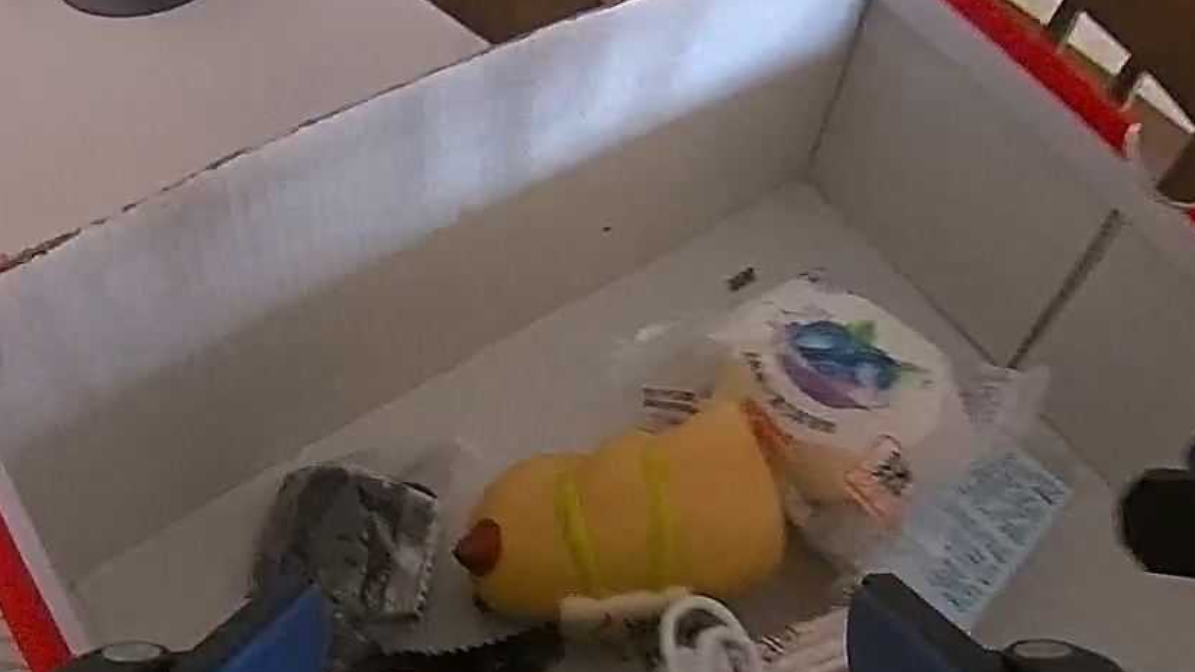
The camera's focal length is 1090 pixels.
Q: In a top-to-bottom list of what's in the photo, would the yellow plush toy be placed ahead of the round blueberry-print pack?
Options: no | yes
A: no
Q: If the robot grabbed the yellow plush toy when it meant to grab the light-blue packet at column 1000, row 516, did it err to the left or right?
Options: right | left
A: left
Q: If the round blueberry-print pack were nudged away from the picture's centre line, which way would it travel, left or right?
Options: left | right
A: right
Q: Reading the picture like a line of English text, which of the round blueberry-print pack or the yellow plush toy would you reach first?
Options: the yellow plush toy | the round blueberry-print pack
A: the yellow plush toy
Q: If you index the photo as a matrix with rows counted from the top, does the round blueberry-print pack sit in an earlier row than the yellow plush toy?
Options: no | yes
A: yes
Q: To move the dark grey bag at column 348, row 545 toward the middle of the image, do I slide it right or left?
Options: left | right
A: right
